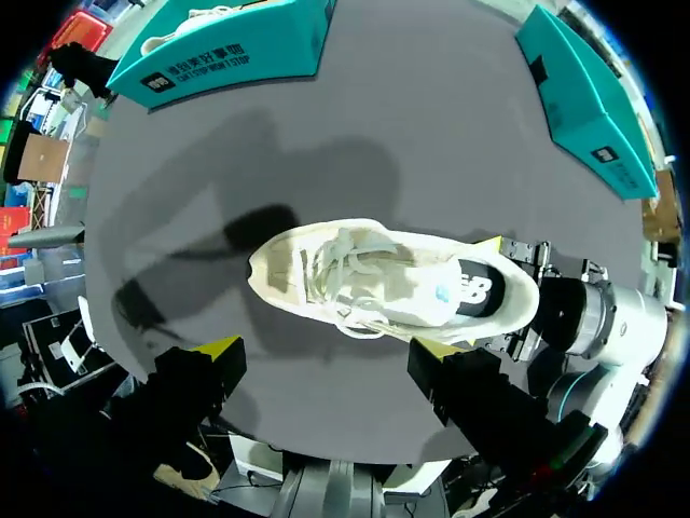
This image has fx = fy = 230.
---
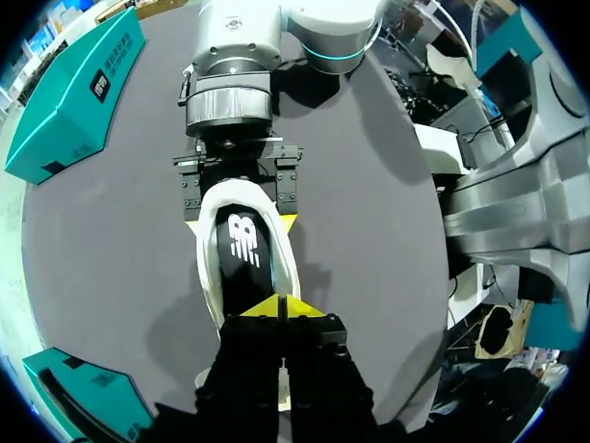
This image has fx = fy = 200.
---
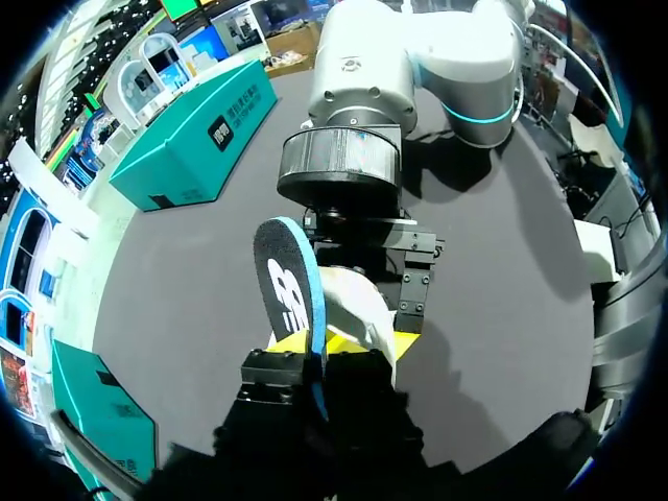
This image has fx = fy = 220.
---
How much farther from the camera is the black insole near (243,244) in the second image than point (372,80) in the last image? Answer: 87 mm
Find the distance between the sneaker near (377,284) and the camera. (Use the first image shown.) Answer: Roughly 194 mm
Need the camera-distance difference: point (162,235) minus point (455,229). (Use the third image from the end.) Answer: Roughly 43 mm
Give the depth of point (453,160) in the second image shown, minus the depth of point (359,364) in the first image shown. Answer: 383 mm
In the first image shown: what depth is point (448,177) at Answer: Roughly 244 mm
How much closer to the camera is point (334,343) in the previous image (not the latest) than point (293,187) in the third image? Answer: 31 mm
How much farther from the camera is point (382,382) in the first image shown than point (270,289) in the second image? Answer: 62 mm
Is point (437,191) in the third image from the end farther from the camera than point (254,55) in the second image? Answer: Yep
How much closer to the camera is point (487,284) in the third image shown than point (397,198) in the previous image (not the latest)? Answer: 119 mm
